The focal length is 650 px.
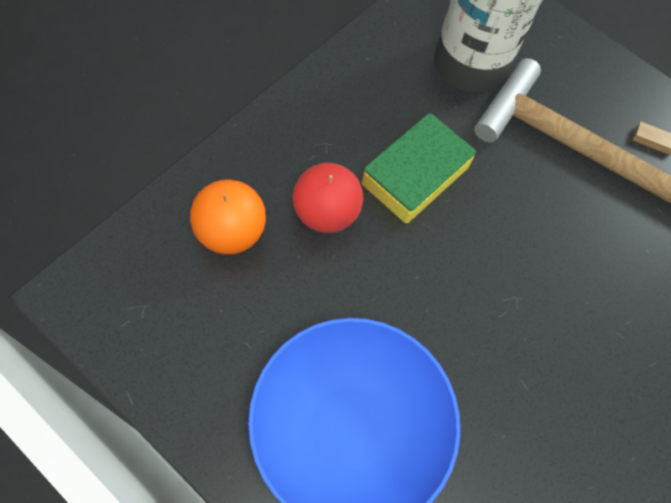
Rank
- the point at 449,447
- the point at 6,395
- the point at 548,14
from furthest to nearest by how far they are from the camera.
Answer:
the point at 548,14
the point at 449,447
the point at 6,395

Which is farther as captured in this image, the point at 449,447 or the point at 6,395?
the point at 449,447

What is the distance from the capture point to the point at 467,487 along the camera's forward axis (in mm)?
569

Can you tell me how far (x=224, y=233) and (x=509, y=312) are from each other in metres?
0.286

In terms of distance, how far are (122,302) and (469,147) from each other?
1.241 feet

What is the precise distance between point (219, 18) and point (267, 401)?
1.648m

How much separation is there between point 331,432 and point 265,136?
0.319 metres

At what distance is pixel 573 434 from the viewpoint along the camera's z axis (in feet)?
1.950

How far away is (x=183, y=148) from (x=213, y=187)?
1.215 m

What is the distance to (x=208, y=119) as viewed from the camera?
71.04 inches

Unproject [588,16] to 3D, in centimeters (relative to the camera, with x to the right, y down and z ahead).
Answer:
(80.1, -74.6, 206.4)

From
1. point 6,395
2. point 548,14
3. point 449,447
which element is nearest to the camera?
point 6,395

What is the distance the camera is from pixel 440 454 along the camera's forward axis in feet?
1.791

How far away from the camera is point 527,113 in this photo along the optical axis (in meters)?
0.713

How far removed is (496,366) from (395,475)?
0.466 feet

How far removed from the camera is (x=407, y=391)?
58.6 centimetres

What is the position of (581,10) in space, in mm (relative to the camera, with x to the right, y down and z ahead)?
(783, -767, 2072)

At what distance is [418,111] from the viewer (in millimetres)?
729

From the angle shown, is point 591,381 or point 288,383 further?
point 591,381

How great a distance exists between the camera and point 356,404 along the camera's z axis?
0.587 meters

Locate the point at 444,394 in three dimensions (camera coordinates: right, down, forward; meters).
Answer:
(0.094, 0.122, 0.558)

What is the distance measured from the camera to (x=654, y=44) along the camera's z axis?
2.035 meters
